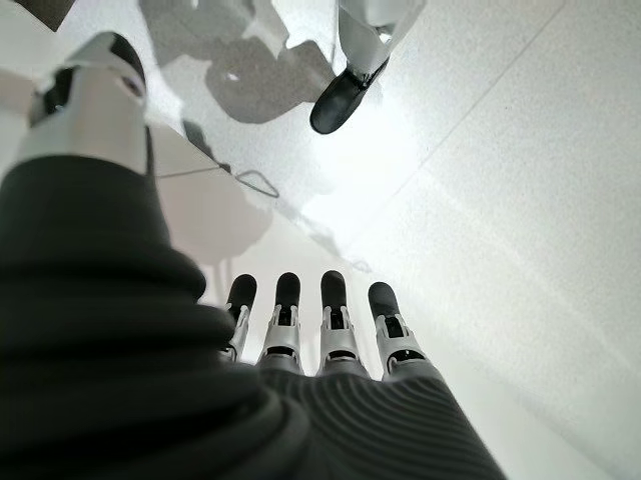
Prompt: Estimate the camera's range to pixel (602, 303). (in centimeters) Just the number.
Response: 66.5

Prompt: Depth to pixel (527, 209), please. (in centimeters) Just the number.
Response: 64.6

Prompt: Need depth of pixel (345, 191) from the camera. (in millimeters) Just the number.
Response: 636

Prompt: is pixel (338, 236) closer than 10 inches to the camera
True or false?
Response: False.

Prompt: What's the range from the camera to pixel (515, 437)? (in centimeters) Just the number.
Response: 43.4

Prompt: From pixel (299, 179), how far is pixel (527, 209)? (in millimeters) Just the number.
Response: 463

